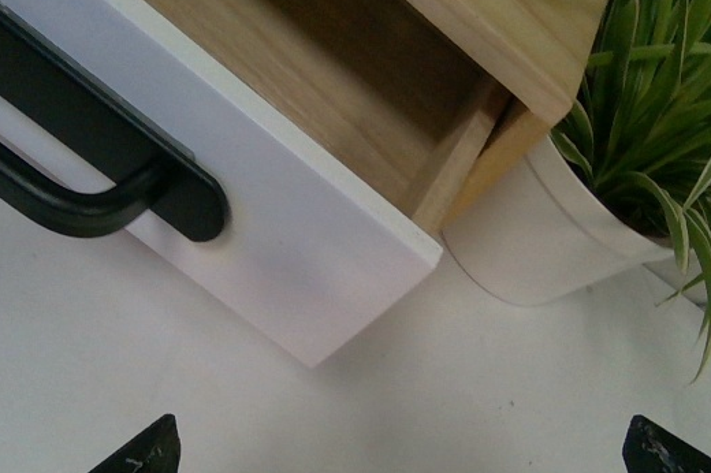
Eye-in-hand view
Operator: How much more forward travel do the fingers need to be level with the plant? I need it in cm.
Robot: 26.8 cm
Operator: How much more forward travel do the fingers need to be level with the white pot at pixel 536,239? I need it in cm.
Robot: 27.7 cm
Operator: Camera view: the white pot at pixel 536,239 left or right of the gripper?
Robot: Right
